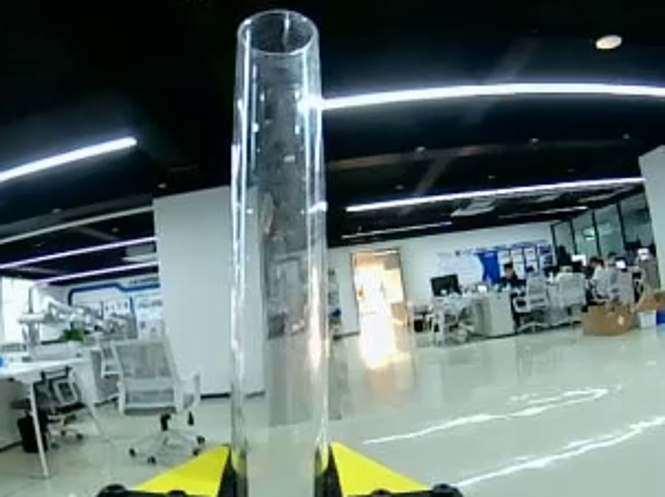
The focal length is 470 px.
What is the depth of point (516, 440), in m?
2.533
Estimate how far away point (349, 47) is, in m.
3.219
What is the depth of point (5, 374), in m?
2.788
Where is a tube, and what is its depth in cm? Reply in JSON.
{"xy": [280, 196], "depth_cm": 10.5}
